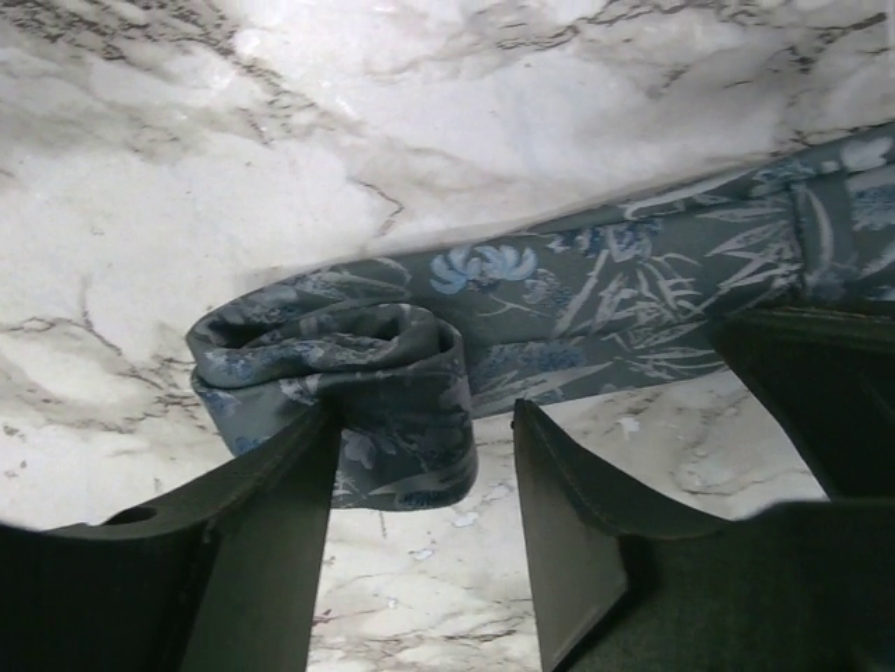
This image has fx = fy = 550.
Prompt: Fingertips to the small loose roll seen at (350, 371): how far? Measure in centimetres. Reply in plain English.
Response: The separation between the fingertips and the small loose roll seen at (350, 371) measures 2.4 cm.

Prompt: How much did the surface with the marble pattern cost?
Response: The photo doesn't show what the surface cost, so I can't tell.

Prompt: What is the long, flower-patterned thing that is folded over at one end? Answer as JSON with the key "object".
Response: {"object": "strip of fabric"}

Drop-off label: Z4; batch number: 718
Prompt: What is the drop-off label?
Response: Z4

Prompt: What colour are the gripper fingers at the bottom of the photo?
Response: Black

